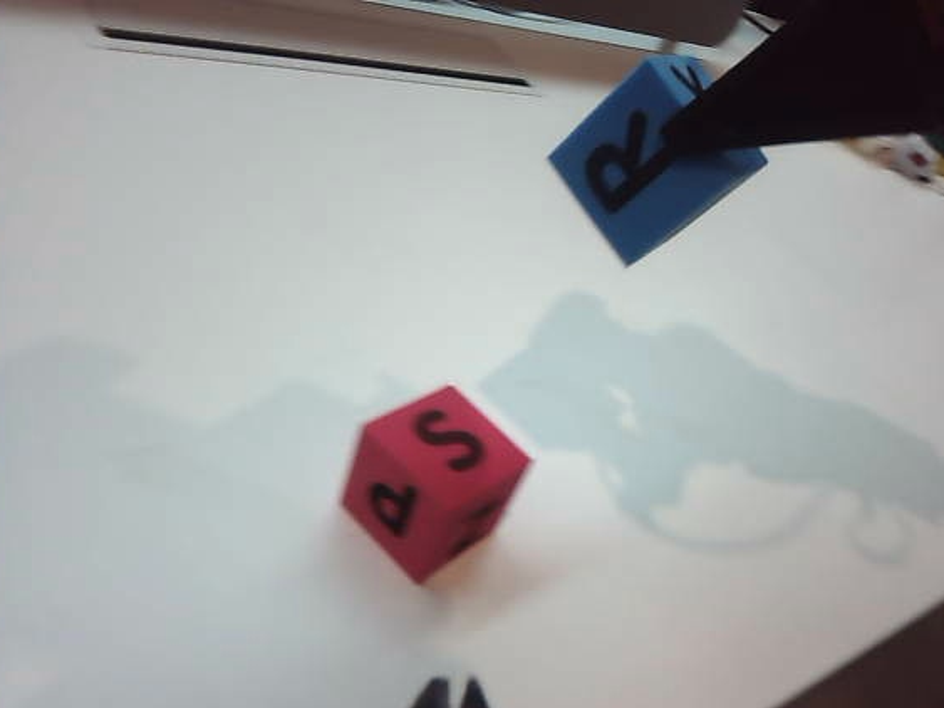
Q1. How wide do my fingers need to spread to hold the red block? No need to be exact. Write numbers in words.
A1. Seven centimetres.

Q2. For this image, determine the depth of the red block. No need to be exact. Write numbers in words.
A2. Thirty centimetres.

